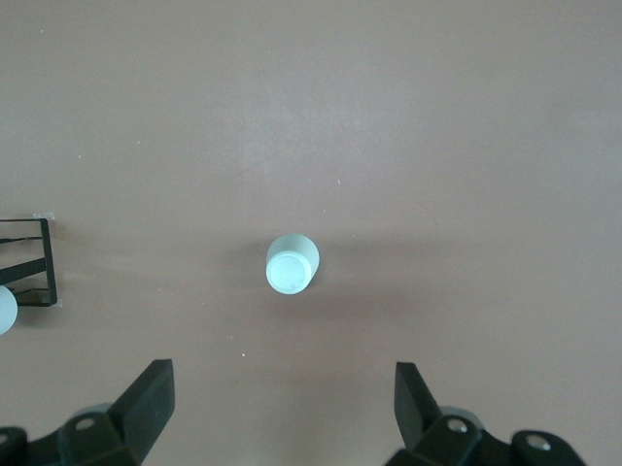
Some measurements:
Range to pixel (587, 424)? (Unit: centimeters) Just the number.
58.0
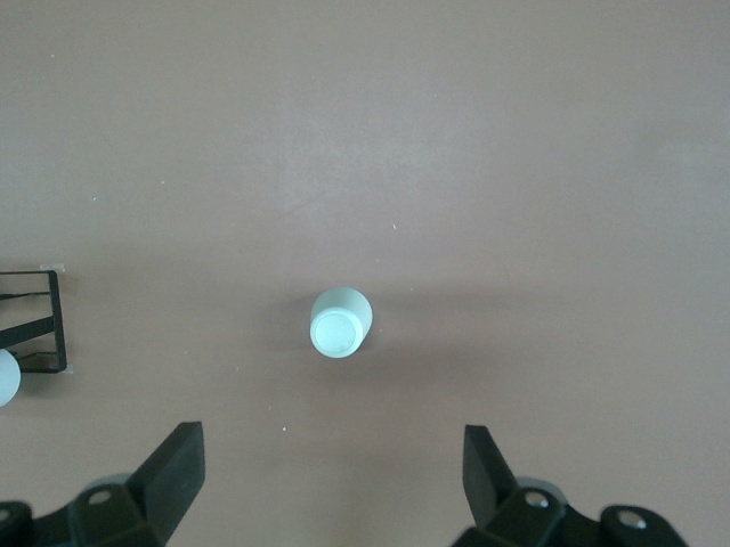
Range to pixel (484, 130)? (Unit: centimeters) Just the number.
51.9
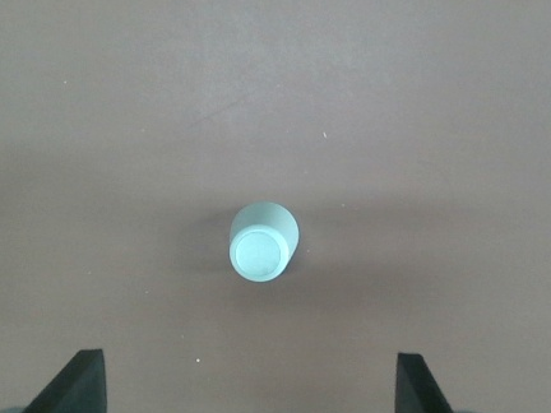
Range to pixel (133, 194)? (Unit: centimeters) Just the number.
55.2
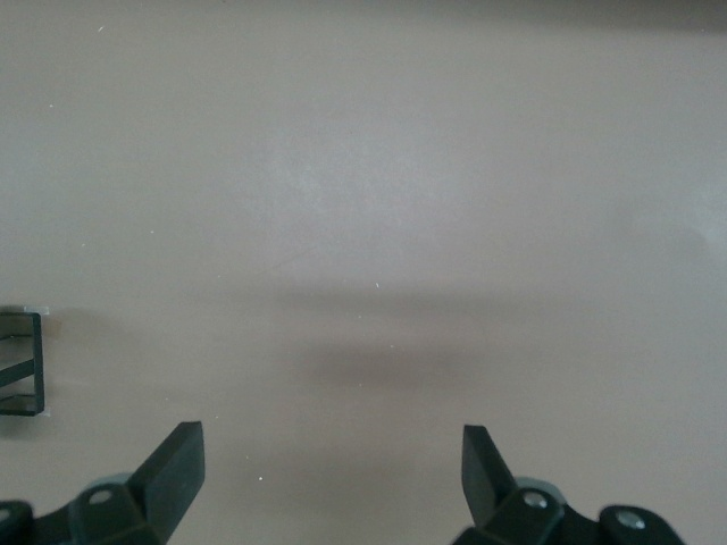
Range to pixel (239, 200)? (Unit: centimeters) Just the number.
53.7
